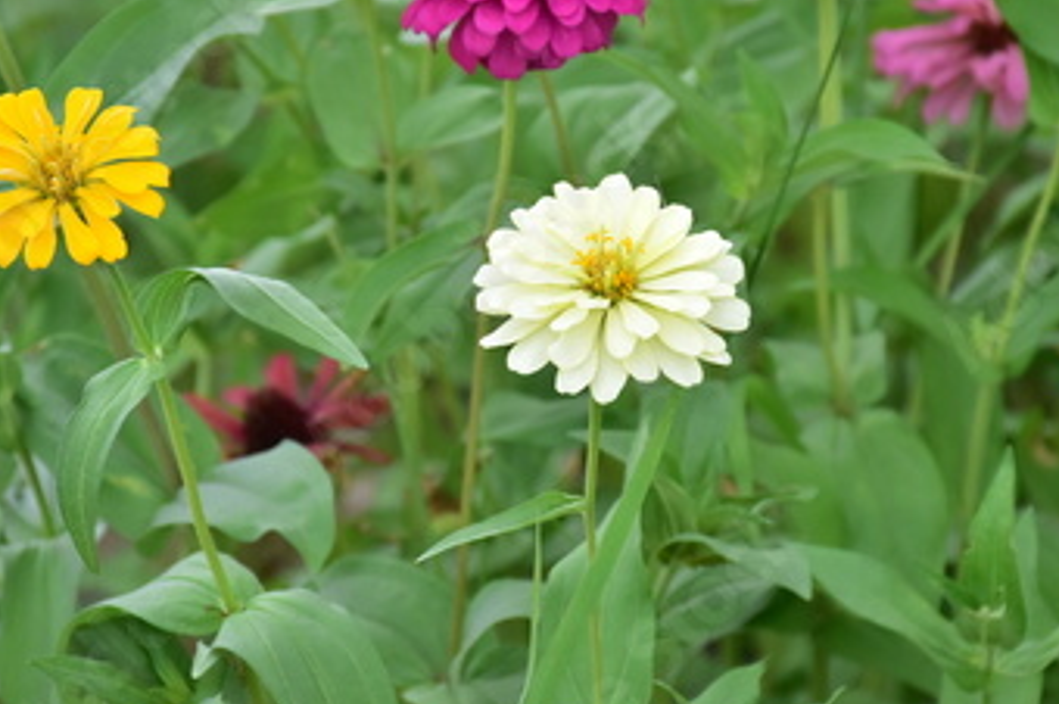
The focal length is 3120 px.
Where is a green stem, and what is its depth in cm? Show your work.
Location: (175, 440)
Opposite edges: (116, 269), (232, 612)
Size in pixels = sqrt((232 - 116)^2 + (612 - 269)^2) = 362 px
Actual size: about 8.5 cm
Depth = focal length * actual size / size in pixels = 3120 * 8.5 / 362 = 73.3 cm
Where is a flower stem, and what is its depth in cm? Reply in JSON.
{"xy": [1035, 225], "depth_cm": 87.2}
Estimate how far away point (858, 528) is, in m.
0.897
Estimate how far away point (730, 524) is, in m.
0.826
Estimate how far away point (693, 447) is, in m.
0.824
